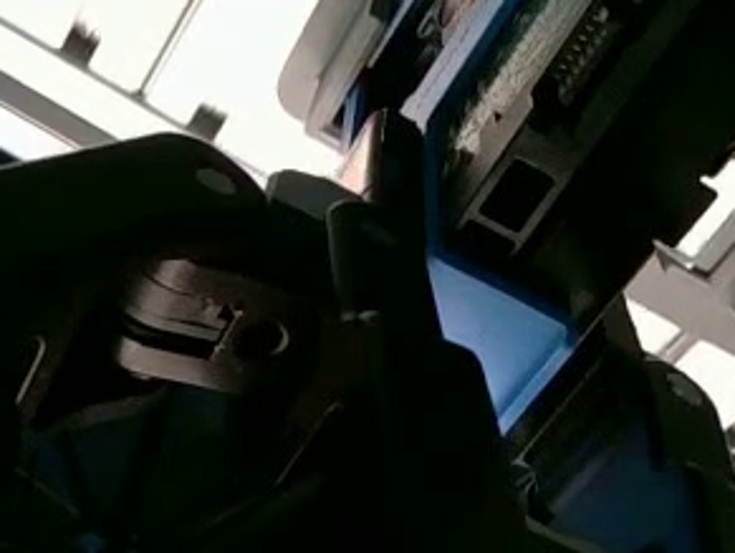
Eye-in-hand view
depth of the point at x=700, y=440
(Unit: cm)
11.4 cm
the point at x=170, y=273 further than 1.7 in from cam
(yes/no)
Yes
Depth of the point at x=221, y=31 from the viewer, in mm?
273 mm
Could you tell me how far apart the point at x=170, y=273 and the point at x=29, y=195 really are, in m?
0.016 m
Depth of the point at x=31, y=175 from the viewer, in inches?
3.9 in
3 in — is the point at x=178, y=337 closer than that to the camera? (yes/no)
No
